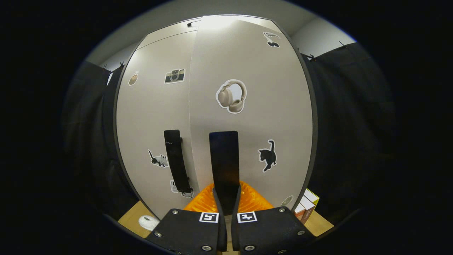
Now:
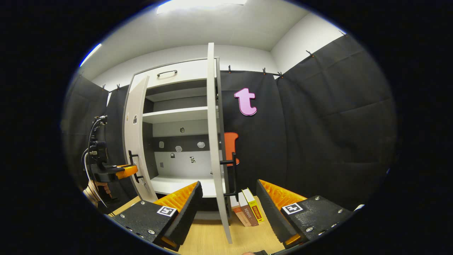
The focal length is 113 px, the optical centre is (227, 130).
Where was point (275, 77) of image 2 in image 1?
[309, 59]
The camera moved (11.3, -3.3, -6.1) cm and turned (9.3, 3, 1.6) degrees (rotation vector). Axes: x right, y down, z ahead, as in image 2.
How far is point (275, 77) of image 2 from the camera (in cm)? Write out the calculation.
Same point in image 1: (309, 59)
Lens distortion: too large to triangulate
Estimated depth: about 46.0 cm
